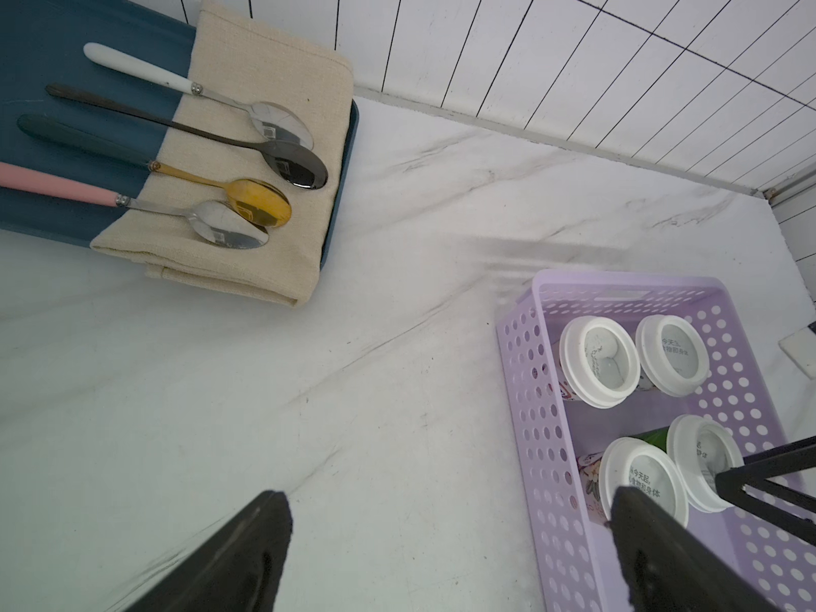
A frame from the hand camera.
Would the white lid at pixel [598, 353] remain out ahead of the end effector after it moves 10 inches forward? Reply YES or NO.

NO

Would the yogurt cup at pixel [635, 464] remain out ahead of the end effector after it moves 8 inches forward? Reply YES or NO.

NO

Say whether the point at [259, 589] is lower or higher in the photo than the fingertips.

In the photo, the point at [259, 589] appears lower than the fingertips.

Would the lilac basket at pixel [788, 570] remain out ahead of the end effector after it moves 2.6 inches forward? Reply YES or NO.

YES

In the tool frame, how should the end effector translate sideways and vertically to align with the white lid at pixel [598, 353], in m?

The in-plane displacement from the gripper axis to the white lid at pixel [598, 353] amounts to 0.138 meters to the right and 0.080 meters down.

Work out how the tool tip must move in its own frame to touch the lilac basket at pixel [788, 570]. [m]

Shift 0.318 meters to the right, 0.252 meters down and 0.113 meters forward.

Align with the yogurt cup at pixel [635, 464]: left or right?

Going by the photo, right.

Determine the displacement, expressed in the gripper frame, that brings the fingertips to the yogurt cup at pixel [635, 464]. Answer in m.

In gripper coordinates, the offset from the fingertips to the yogurt cup at pixel [635, 464] is 0.150 meters to the right, 0.130 meters down and 0.121 meters forward.

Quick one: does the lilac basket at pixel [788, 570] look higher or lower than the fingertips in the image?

The lilac basket at pixel [788, 570] is lower in the image.

